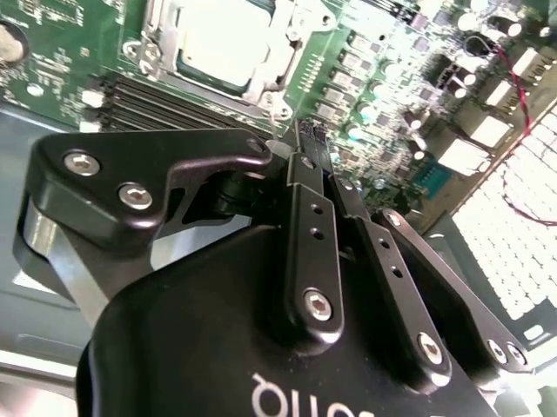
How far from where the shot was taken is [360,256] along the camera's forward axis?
9.9 centimetres

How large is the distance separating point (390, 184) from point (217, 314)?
204 millimetres

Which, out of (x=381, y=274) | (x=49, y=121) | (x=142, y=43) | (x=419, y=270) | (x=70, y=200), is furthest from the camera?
(x=49, y=121)

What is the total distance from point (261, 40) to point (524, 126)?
147mm

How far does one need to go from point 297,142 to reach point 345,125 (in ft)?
0.267

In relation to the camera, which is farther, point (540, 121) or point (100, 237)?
point (540, 121)

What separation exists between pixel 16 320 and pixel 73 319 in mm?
19

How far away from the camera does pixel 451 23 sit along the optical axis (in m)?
0.181

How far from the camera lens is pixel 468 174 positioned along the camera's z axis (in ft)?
0.662

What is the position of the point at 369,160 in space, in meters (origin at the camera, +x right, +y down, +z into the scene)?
(0.062, -0.032, 0.232)

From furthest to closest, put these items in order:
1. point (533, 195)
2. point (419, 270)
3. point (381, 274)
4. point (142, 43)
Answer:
point (142, 43), point (533, 195), point (419, 270), point (381, 274)

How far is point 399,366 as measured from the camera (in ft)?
0.235

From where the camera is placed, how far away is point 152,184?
0.264 ft

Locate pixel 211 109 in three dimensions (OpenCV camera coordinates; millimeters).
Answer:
(-40, -61, 213)

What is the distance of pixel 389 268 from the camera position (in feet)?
0.302

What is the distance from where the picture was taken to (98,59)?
7.78 inches

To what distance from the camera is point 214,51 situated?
0.609 feet

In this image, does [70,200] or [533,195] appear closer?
[70,200]

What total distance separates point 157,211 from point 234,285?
23mm

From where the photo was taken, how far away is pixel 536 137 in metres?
0.173

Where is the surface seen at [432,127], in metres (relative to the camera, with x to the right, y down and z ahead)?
(0.098, -0.050, 0.216)
